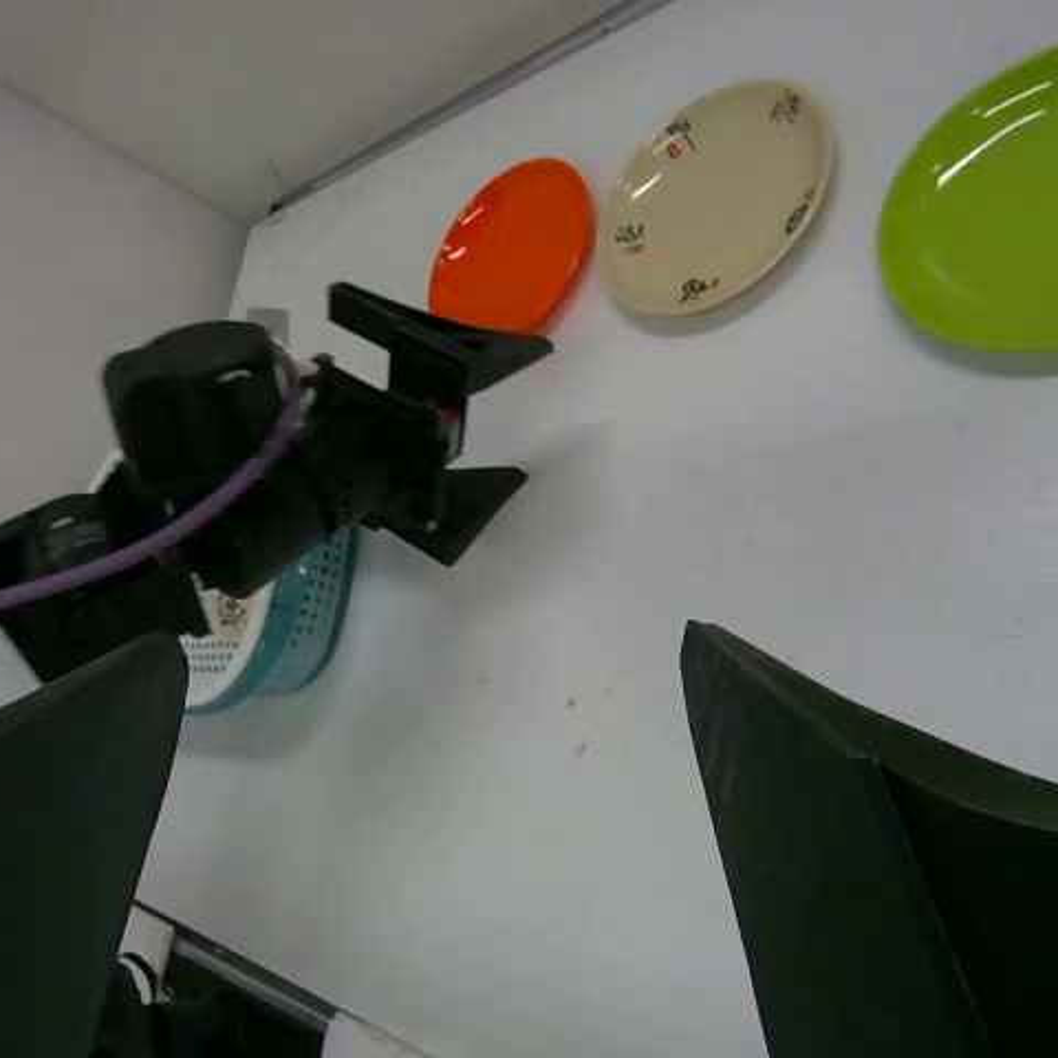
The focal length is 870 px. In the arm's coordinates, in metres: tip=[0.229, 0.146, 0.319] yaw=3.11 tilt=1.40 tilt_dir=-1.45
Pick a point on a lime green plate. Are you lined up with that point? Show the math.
Lime green plate: at (1023, 210)
Spot straight below the gripper: (961, 825)
Gap right in the image ≈ 0.094 m
Gap up in the image ≈ 0.252 m
Image right, in the arm's axes = (cos(yaw), sin(yaw)) = (cos(3.11), sin(3.11)) = (-1.000, 0.032)
Image up, in the arm's axes = (-sin(yaw), cos(yaw)) = (-0.032, -1.000)
Move = gap right × image right + gap up × image up = 0.094 × (-1.000, 0.032) + 0.252 × (-0.032, -1.000) = (-0.102, -0.249) m
Target = tip + move = (0.229, 0.146) + (-0.102, -0.249) = (0.127, -0.103) m
Distance to move = √((-0.102)² + (-0.249)²) = 0.269 m
Lined up (within 0.02 m)? 0.269 ≥ 0.02, so no
